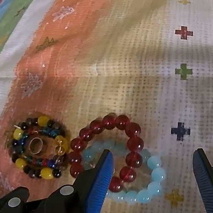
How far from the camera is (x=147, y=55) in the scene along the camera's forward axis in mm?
187

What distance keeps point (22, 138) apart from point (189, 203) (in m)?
0.19

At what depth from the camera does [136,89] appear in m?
0.18

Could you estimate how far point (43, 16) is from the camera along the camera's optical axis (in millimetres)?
296

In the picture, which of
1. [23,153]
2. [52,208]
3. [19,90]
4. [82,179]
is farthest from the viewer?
[19,90]

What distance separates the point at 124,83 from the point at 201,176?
0.12 m

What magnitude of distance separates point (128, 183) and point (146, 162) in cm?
2.4

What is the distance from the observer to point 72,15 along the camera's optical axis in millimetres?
268

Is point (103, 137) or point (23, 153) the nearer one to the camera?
point (103, 137)

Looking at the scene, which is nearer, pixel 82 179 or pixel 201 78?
pixel 82 179

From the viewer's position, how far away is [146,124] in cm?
16.2

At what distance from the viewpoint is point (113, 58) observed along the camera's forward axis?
0.20 metres

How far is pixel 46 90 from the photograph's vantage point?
0.22 metres

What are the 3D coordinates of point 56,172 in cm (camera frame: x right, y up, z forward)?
(-5.3, -6.4, 17.5)

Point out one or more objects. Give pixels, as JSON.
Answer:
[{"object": "multicoloured bracelet", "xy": [39, 151]}, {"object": "red bracelet", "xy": [108, 145]}]

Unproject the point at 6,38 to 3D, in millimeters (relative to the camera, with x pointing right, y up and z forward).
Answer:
(-201, 127, 311)

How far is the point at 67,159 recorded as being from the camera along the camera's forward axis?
179 mm

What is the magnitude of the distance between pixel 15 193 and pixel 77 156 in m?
0.09
